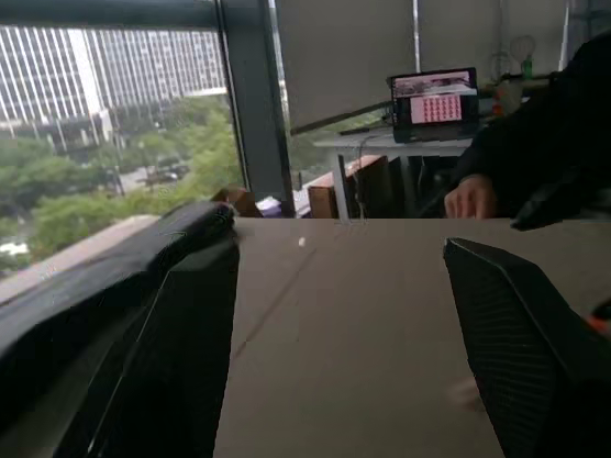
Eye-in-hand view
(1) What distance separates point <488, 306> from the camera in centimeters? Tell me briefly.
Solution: 8.1 cm or so.
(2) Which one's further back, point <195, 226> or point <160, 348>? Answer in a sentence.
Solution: Point <195, 226> is further.
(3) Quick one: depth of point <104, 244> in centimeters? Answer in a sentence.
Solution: Point <104, 244> sits about 73.8 cm away.
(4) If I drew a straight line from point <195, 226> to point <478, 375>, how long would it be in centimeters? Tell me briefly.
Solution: Around 65.6 cm.
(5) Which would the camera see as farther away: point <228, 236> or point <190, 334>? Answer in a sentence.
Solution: My answer is point <228, 236>.
